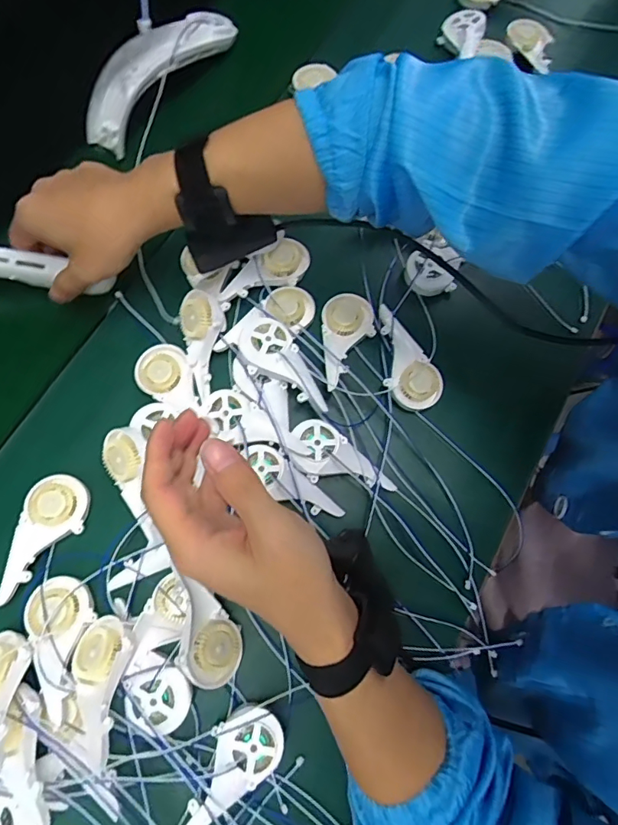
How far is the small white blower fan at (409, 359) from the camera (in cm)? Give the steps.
Edges: (378, 313), (442, 394)
Physical span ≈ 9.0 cm
Apparent span = √((442 − 378)² + (394 − 313)²) = 103 px
Focal length ≈ 470 px
Depth = focal length × physical span ÷ apparent span = 470 × 9.0 ÷ 103 = 41.1 cm
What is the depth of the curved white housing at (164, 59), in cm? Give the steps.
Edges: (203, 11), (118, 160)
Physical span ≈ 17.1 cm
Apparent span = √((203 − 118)² + (160 − 11)²) = 172 px
Depth = focal length × physical span ÷ apparent span = 470 × 17.1 ÷ 172 = 46.7 cm
